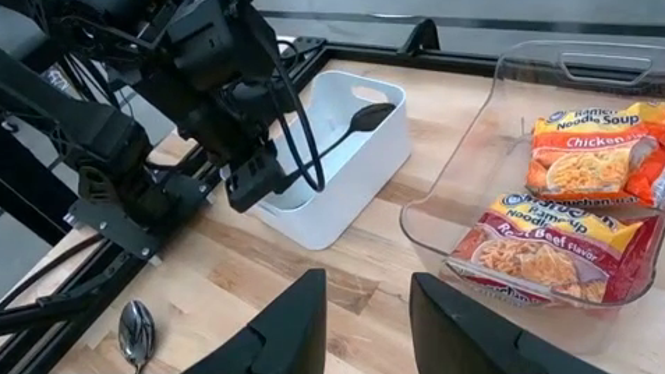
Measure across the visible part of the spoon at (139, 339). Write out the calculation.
Actual size ≈ 3.8 cm
Edge pixels: (119, 339), (154, 339)
Apparent size = 154 − 119 = 35 px
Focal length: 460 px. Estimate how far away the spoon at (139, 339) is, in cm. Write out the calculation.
Distance = focal length × actual size / apparent size = 460 × 3.8 / 35 = 49.9 cm
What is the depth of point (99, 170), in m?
0.49
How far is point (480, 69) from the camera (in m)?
0.59
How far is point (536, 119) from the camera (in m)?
0.51
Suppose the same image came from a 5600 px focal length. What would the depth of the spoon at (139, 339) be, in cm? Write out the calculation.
Distance = focal length × actual size / apparent size = 5600 × 3.8 / 35 = 608.0 cm
